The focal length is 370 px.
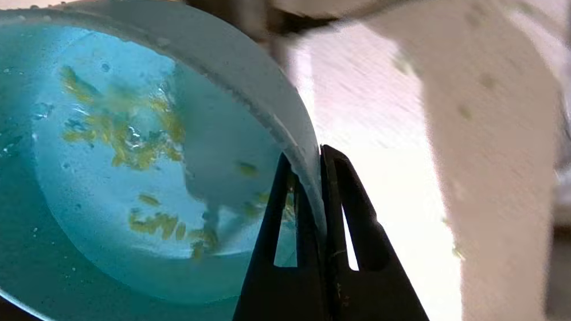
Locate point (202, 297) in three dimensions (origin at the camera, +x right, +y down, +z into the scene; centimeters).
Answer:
(-3.8, 6.2, 16.6)

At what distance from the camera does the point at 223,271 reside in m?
0.17

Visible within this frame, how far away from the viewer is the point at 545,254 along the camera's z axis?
0.33m

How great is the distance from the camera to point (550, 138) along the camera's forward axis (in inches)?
12.30

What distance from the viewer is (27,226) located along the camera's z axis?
0.15 metres

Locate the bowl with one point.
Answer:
(82, 171)

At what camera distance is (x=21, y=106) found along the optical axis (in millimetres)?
138

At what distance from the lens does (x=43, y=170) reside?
0.16m

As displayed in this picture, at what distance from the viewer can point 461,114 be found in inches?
12.77

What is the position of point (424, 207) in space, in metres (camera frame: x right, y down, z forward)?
(0.128, 0.043, 0.343)

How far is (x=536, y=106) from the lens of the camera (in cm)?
31.4
